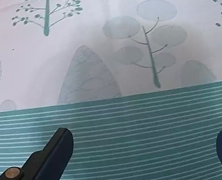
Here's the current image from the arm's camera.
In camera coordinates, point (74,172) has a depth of 0.156 meters.
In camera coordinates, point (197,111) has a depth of 0.168 meters.
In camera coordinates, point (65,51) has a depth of 0.194 meters.
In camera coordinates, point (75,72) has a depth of 0.185 meters.
